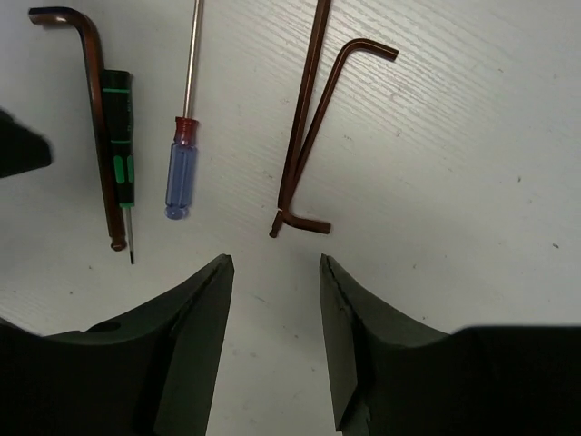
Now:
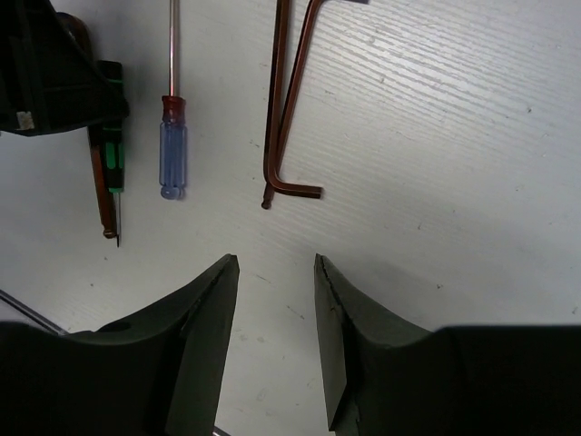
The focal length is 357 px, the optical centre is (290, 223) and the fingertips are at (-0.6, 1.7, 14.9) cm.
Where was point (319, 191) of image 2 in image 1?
[328, 227]
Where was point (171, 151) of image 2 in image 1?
[180, 172]
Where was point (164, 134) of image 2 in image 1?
[175, 155]
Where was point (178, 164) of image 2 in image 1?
[187, 186]
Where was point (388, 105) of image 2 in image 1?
[401, 157]
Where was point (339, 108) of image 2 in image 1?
[355, 153]
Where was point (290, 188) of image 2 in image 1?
[300, 221]
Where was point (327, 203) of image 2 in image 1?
[333, 238]
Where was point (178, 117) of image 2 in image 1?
[190, 139]
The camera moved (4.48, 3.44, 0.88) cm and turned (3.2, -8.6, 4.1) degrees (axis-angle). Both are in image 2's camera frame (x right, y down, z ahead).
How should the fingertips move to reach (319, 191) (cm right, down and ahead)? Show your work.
In image 1: (328, 227)
Lens distortion: small
With the camera's turn undone = (328, 227) rotated by (-3.2, 8.6, -4.1) degrees = (385, 243)
Parallax in x = 385 - 319 = 66 px
Pixels from centre = 385 - 290 = 95 px
Depth = (focal length · move right - pixels from centre · move ahead) / parallax = (357 · 4.48 - 95 · 0.88) / 66 = (1599.36 - 83.6) / 66 = 1515.76 / 66 = 23.0 cm
Right of the camera = (x - centre x) · depth / focal length = (319 - 290) · 23.0 / 357 = 1.9 cm
Down from the camera = (y - centre y) · depth / focal length = (191 - 223) · 23.0 / 357 = -2.1 cm
Offset = (right, down, depth) - fingertips = (1.9, -2.1, 23.0) - (-0.6, 1.7, 14.9) = (2.5, -3.8, 8.1) cm
Would the fingertips close on that exact spot? no
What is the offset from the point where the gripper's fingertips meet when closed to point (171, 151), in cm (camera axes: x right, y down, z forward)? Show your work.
In image 1: (180, 172)
Lens distortion: small
With the camera's turn undone = (180, 172) rotated by (-3.2, 8.6, -4.1) degrees = (234, 199)
Parallax in x = 234 - 171 = 63 px
Pixels from centre = 234 - 290 = -56 px
Depth = (focal length · move right - pixels from centre · move ahead) / parallax = (357 · 4.48 - (-56) · 0.88) / 63 = (1599.36 - (-49.28)) / 63 = 1648.64 / 63 = 26.2 cm
Right of the camera = (x - centre x) · depth / focal length = (171 - 290) · 26.2 / 357 = -8.7 cm
Down from the camera = (y - centre y) · depth / focal length = (151 - 223) · 26.2 / 357 = -5.3 cm
Offset = (right, down, depth) - fingertips = (-8.7, -5.3, 26.2) - (-0.6, 1.7, 14.9) = (-8.1, -7.0, 11.3) cm
Would the fingertips close on that exact spot? no
